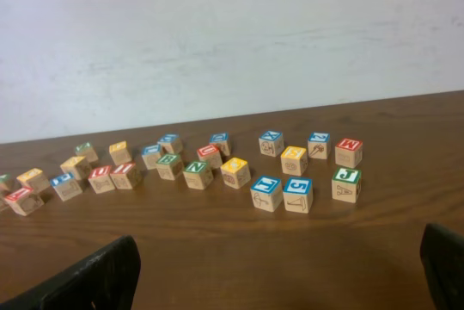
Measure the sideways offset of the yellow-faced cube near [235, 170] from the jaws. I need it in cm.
5.2 centimeters to the left
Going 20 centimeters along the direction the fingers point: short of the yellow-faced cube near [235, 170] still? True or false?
true
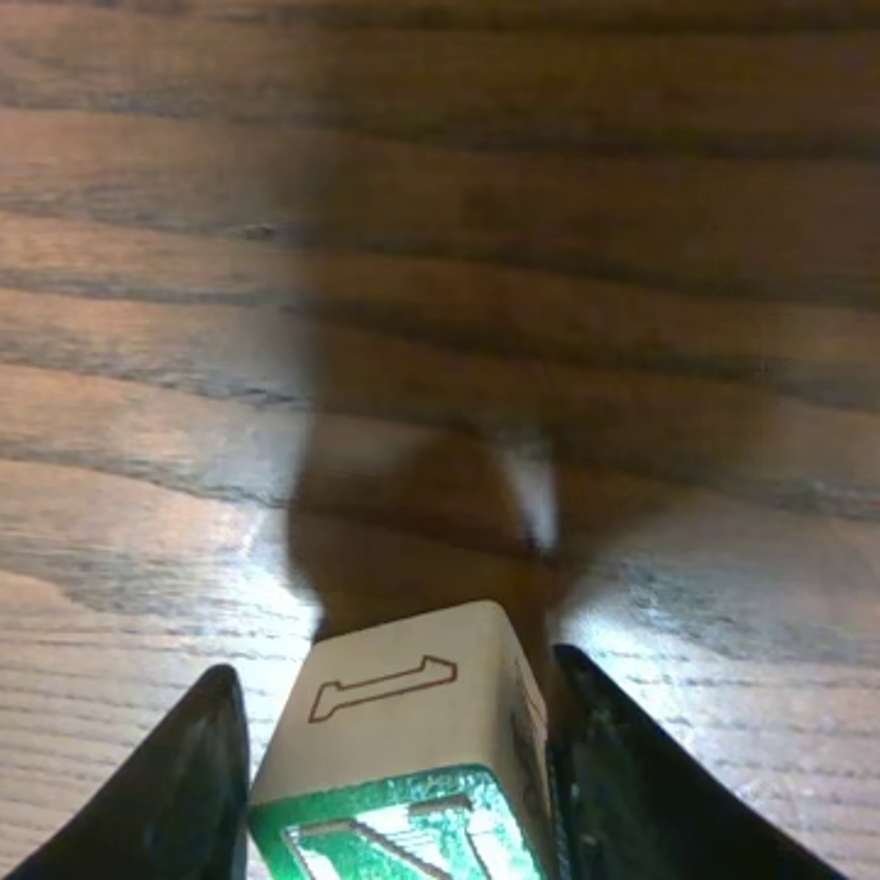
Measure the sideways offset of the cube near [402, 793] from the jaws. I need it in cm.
0.3 centimeters to the right
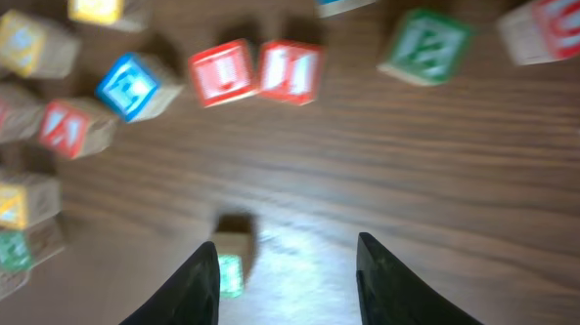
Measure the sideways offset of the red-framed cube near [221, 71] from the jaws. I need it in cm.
3.2 centimeters to the left
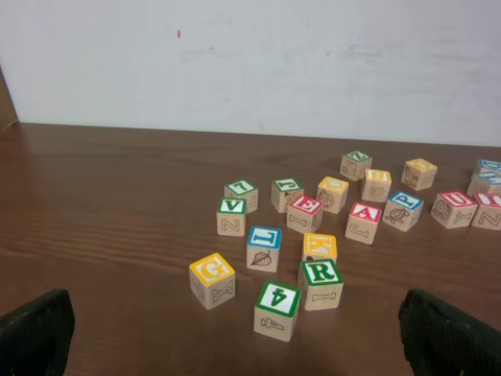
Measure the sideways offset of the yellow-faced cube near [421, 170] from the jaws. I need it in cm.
24.3 centimeters to the right
